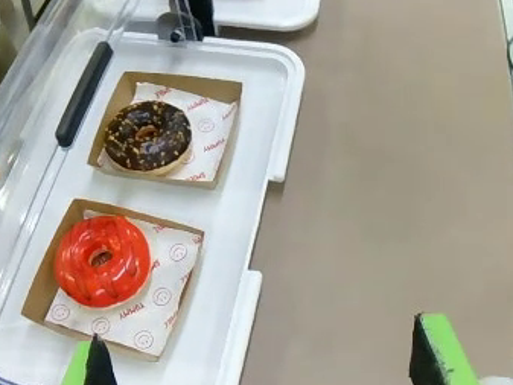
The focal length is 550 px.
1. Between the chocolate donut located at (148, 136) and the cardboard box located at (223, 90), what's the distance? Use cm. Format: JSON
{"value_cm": 10.1}
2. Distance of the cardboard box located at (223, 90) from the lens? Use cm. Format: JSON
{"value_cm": 60.7}
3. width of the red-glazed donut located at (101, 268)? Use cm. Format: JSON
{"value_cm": 8.9}
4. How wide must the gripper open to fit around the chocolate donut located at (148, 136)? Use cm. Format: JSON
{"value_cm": 8.9}
